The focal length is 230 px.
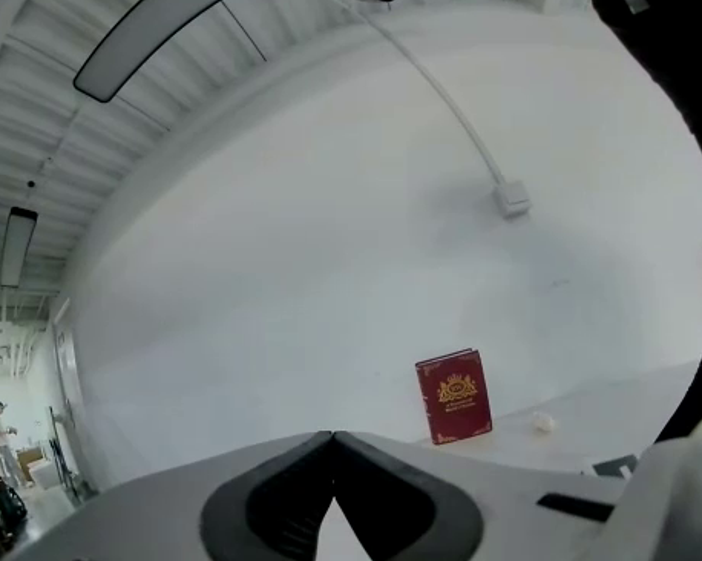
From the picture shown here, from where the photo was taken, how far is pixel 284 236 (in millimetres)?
711

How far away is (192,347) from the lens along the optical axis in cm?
71.6

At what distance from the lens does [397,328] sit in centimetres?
60.1

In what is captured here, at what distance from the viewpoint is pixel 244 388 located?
65.2 centimetres

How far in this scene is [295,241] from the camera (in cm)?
70.1

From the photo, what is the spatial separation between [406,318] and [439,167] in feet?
1.49

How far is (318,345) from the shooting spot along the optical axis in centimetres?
63.2

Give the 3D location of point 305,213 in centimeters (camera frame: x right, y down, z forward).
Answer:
(-13.7, -20.9, 71.0)

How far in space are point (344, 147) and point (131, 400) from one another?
1.46m

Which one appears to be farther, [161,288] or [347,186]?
[161,288]

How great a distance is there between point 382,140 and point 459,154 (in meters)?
0.24

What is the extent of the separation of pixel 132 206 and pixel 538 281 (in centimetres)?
177.1

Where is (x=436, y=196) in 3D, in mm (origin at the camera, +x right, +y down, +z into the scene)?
(241, -241, 643)

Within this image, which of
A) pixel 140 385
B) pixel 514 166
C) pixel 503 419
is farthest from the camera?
pixel 140 385

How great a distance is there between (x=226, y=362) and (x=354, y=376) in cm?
44.3

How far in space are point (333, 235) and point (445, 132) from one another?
48.7cm

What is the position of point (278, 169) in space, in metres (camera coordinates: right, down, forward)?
(-0.244, -0.393, 0.762)

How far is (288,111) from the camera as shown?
31.70 inches

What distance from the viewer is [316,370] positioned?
0.62 metres

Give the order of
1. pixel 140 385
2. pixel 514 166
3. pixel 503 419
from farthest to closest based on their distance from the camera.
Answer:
pixel 140 385, pixel 514 166, pixel 503 419

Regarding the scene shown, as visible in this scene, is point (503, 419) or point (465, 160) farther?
point (465, 160)

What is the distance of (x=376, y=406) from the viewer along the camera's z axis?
0.57 meters

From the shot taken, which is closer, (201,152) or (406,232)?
(406,232)
